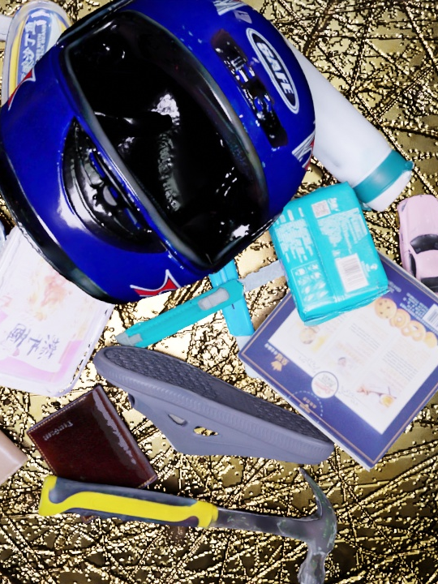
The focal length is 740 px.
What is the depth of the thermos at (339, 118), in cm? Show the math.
Edges: (287, 41), (411, 166)
Real span across the line of sight ≈ 18.5 cm
Apparent span = √((411 − 287)² + (166 − 41)²) = 176 px
Distance from the camera = focal length × real span ÷ apparent span = 740 × 18.5 ÷ 176 = 77.8 cm
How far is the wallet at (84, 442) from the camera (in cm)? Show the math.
Edges: (87, 391), (148, 486)
Real span across the line of sight ≈ 12.3 cm
Apparent span = √((148 − 87)² + (486 − 391)²) = 113 px
Distance from the camera = focal length × real span ÷ apparent span = 740 × 12.3 ÷ 113 = 80.5 cm
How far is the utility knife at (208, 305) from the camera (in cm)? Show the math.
Edges: (142, 347), (278, 260)
Real span across the line of sight ≈ 17.2 cm
Apparent span = √((278 − 142)² + (347 − 260)²) = 161 px
Distance from the camera = focal length × real span ÷ apparent span = 740 × 17.2 ÷ 161 = 79.1 cm
